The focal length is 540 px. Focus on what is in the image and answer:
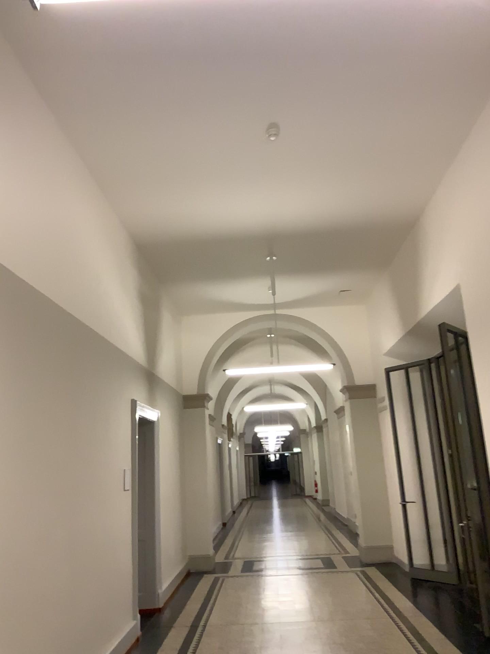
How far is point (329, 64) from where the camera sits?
13.0 ft

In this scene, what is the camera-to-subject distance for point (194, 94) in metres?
4.20

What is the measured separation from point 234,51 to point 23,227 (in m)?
1.89

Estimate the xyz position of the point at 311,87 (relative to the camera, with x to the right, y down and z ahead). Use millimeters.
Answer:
(521, -1799, 4195)

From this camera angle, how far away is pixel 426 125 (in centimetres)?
477

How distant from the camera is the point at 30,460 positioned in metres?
3.47

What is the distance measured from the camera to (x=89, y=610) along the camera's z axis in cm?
438

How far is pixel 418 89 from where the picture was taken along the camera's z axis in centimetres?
430

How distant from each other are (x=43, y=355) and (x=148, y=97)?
2.11 metres

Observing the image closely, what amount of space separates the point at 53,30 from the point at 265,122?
1798mm

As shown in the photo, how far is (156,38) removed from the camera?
3.63m

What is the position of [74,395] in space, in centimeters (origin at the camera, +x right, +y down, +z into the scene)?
(-136, 61, 436)

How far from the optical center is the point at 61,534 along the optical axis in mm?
3912

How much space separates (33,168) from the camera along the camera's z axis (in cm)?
382

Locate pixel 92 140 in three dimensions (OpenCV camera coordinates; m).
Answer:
(-1.32, -1.55, 4.70)
